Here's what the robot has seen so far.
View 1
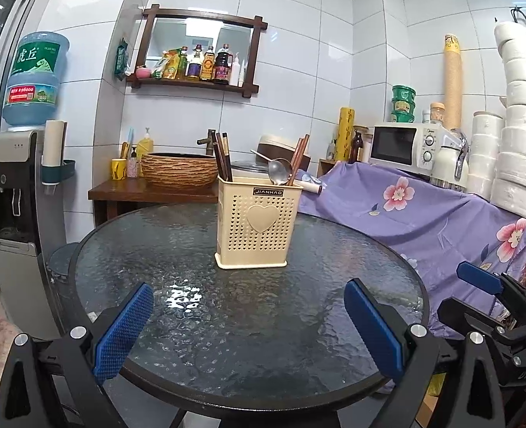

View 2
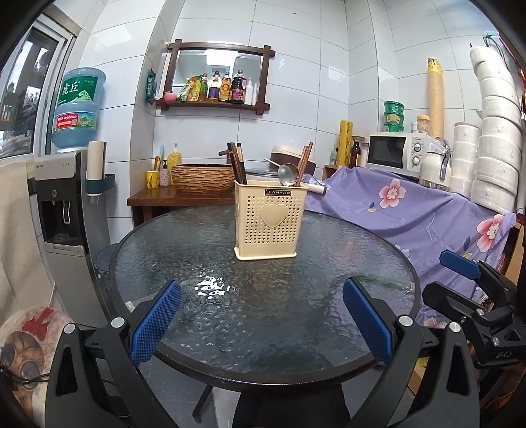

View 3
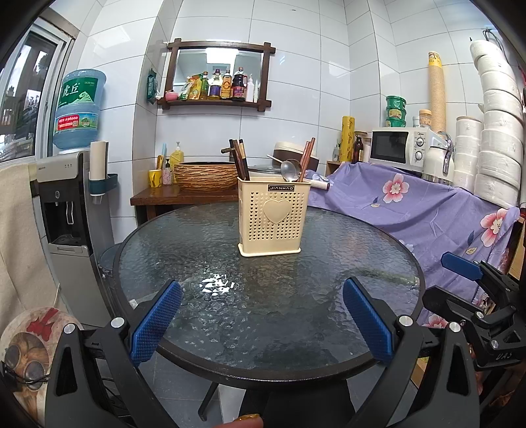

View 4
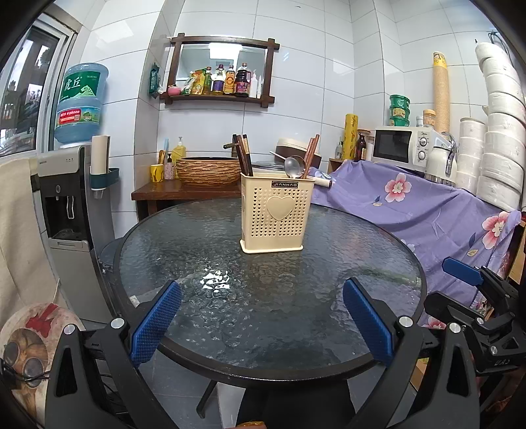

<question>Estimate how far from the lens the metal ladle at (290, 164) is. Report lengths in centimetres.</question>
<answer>The metal ladle at (290, 164) sits about 41.2 cm away.</answer>
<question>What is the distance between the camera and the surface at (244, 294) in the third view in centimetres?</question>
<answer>About 30.7 cm from the camera.</answer>
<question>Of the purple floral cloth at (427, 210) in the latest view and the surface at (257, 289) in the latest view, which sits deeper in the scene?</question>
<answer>The purple floral cloth at (427, 210) in the latest view, it's more distant.</answer>
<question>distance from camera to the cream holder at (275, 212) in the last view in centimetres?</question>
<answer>Close to 39.6 cm.</answer>
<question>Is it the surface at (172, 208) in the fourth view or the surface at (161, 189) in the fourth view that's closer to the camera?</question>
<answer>The surface at (172, 208) in the fourth view is the nearer one.</answer>
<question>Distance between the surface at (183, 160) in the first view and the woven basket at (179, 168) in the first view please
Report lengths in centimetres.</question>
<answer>Around 3.9 cm, point to point.</answer>
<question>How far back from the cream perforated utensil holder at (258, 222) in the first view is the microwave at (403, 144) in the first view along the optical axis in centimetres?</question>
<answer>Depth difference is 58.6 cm.</answer>
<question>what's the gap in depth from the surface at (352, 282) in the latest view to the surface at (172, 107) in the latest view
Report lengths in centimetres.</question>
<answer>Depth difference is 101.6 cm.</answer>
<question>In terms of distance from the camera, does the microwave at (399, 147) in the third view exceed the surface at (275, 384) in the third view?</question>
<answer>Yes</answer>
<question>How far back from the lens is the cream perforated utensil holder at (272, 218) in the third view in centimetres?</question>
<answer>Roughly 40.2 cm from the viewpoint.</answer>
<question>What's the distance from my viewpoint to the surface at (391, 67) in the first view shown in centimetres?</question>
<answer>It's roughly 114.4 cm from the lens.</answer>
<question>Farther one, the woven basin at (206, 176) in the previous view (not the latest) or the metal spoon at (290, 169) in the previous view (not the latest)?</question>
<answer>The woven basin, I'd say.</answer>
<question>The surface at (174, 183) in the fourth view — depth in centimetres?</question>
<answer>About 107.2 cm.</answer>
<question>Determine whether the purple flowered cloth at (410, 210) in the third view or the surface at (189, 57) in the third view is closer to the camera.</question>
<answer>The purple flowered cloth at (410, 210) in the third view, I think.</answer>
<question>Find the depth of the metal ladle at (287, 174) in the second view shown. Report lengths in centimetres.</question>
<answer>42.8 cm.</answer>
